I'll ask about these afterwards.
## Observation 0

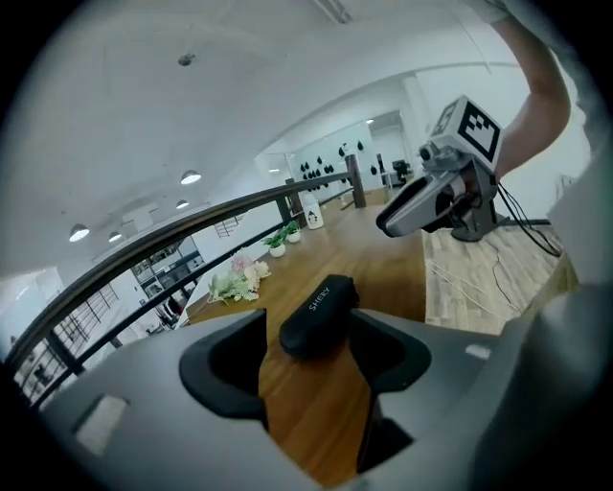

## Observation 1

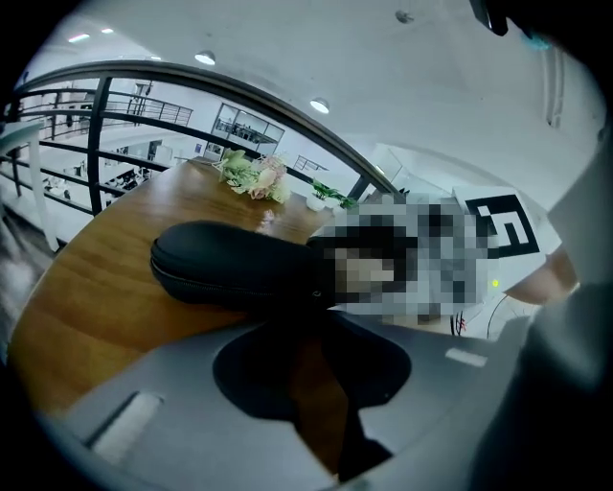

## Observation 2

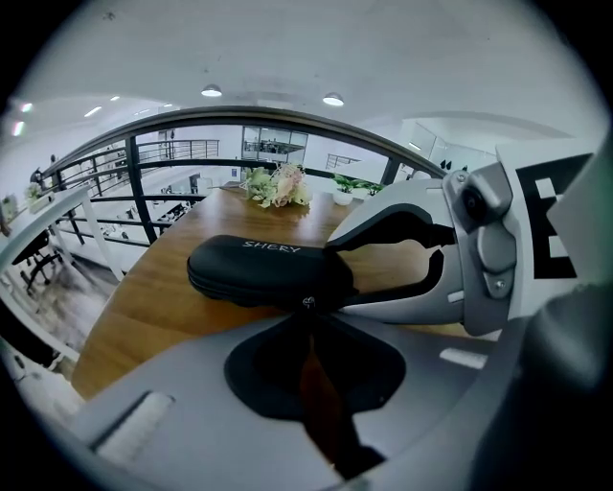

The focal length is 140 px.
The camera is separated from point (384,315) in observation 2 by 8 centimetres.
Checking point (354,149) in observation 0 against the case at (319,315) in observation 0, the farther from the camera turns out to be point (354,149) in observation 0.
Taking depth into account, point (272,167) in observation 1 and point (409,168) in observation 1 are 445 centimetres apart.
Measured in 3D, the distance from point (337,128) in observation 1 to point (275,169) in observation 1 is 418 centimetres.
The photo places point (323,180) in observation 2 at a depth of 64 centimetres.
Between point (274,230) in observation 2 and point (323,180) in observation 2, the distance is 48 centimetres.
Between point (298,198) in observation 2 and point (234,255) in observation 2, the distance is 27 centimetres.
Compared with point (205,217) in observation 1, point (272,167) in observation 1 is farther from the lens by 11 centimetres.
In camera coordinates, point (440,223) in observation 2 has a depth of 7 centimetres.
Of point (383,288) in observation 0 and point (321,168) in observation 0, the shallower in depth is point (383,288) in observation 0.
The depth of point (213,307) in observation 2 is 12 centimetres.
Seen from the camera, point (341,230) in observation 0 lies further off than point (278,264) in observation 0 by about 14 centimetres.
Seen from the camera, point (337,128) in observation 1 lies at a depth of 325 centimetres.
